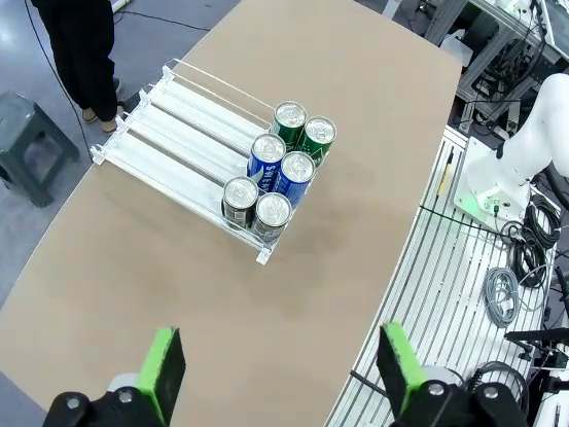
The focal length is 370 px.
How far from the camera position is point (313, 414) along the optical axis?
1.851ft

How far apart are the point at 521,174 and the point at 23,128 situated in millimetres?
1606

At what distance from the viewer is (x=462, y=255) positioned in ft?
2.830

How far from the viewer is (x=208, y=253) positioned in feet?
2.054

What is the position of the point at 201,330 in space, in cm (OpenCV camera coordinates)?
(-13.8, 19.4, 58.2)

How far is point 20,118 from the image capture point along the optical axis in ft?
3.695

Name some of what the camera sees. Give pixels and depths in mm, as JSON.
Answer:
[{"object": "dispenser", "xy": [172, 137], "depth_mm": 678}]

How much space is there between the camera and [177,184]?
0.649m

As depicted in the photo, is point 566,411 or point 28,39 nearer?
point 566,411

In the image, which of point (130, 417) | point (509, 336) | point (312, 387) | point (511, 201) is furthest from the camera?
point (511, 201)

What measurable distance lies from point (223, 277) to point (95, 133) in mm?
1373

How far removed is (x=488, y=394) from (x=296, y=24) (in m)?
0.918

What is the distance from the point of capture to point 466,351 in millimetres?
780

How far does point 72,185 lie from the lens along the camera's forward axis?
1.503 meters

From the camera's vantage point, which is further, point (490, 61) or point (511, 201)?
point (490, 61)

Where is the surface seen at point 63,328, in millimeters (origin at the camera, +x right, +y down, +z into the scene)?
(-380, 198, 537)

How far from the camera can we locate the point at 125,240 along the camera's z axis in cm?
60.7

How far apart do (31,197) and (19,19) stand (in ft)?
4.765
